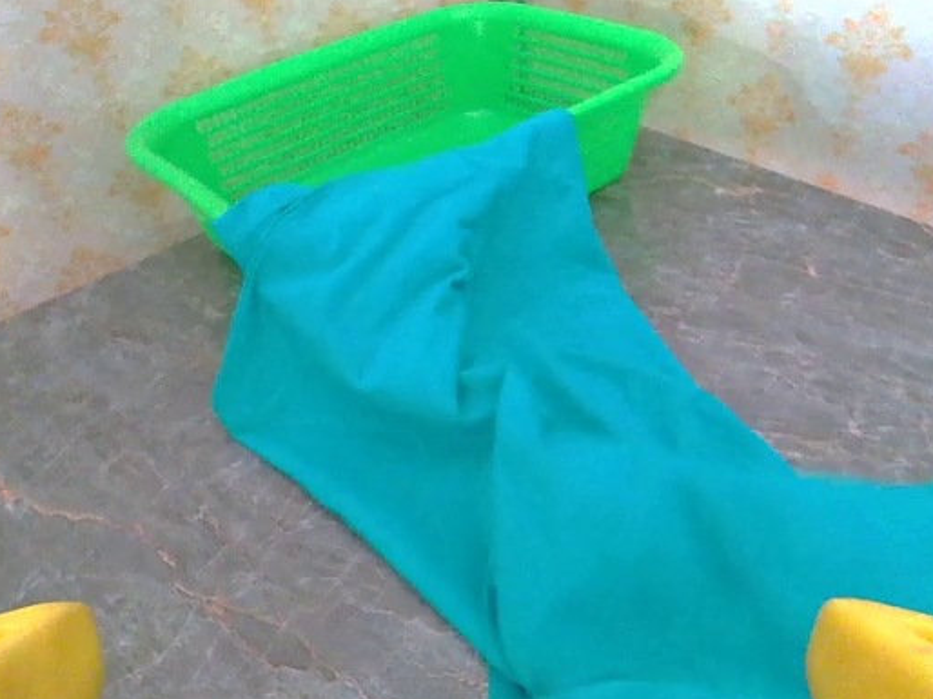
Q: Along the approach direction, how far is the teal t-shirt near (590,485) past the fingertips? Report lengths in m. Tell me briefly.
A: The approach-axis offset between the TCP and the teal t-shirt near (590,485) is 0.184 m.
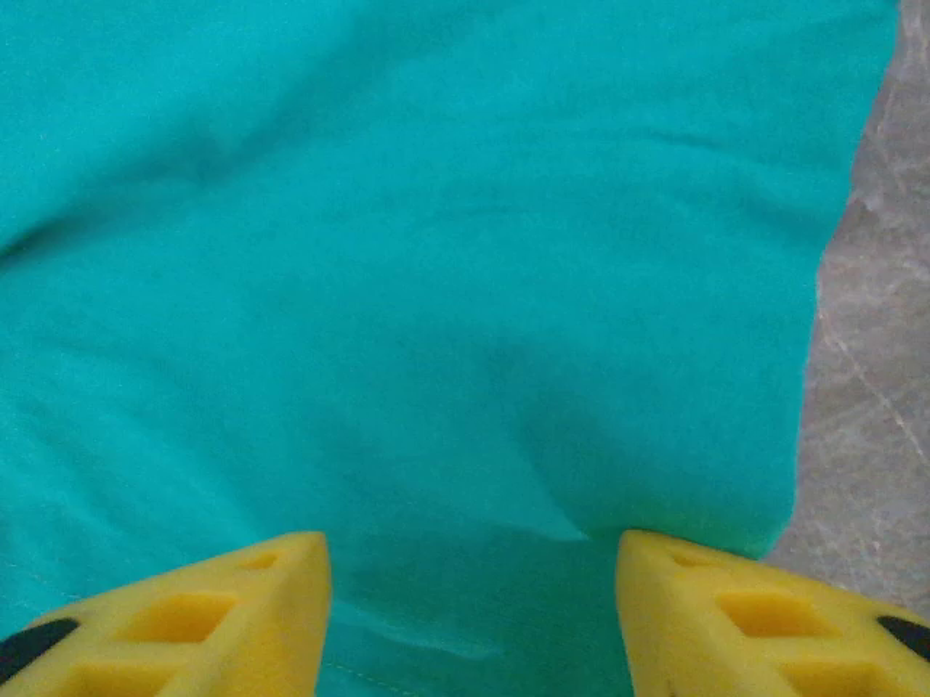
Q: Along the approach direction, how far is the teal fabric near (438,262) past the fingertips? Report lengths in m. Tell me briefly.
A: The approach-axis offset between the TCP and the teal fabric near (438,262) is 0.037 m.
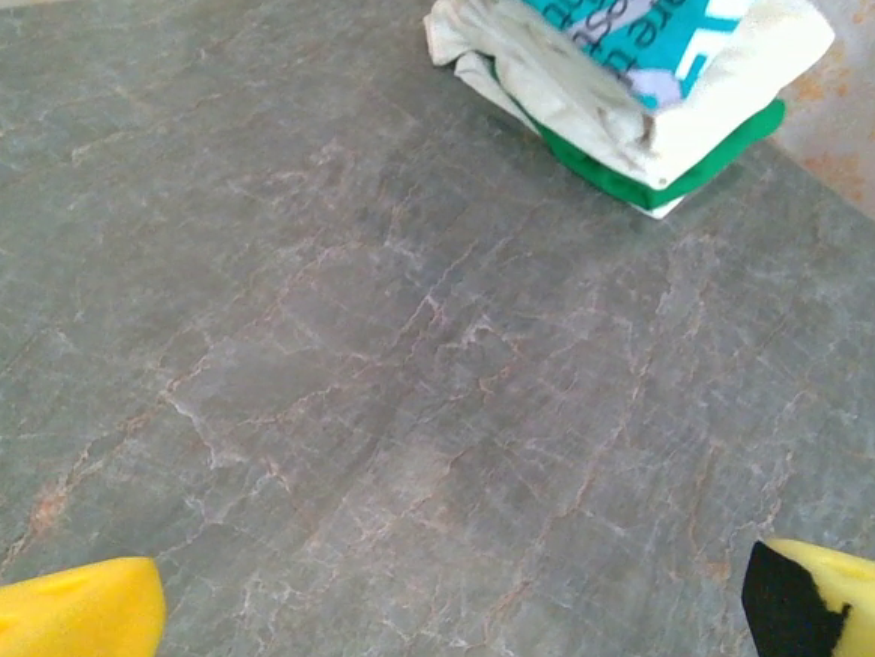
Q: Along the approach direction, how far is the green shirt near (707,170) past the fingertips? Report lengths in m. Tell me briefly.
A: The approach-axis offset between the TCP and the green shirt near (707,170) is 0.344 m.
